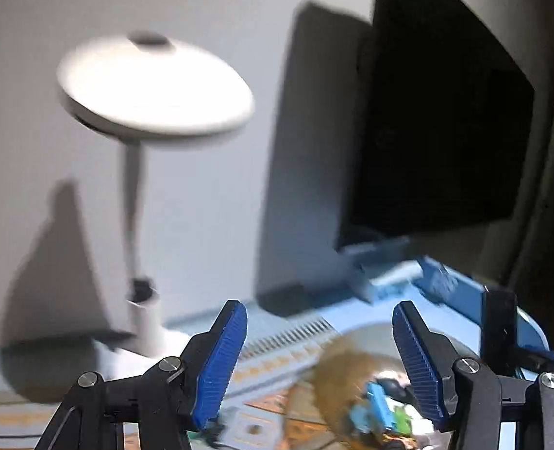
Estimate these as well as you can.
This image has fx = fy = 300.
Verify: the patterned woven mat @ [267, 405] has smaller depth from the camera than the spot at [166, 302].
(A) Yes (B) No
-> (A)
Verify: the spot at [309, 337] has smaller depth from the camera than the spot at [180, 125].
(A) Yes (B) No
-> (B)
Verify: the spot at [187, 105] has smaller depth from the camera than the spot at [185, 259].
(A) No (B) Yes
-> (B)
